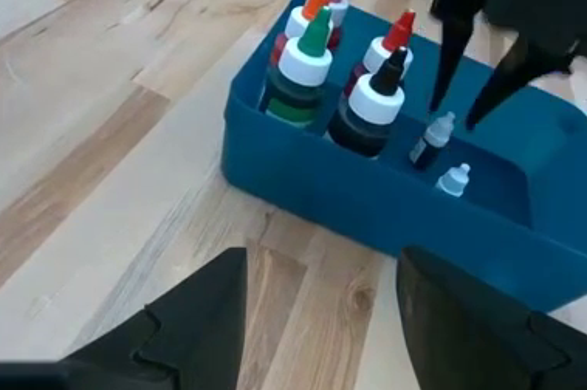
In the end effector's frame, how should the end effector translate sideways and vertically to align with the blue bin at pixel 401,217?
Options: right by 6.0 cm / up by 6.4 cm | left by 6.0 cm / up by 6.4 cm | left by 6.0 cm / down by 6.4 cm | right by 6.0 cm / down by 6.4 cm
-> right by 6.0 cm / down by 6.4 cm
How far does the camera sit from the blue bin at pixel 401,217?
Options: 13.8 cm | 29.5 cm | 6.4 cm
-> 29.5 cm
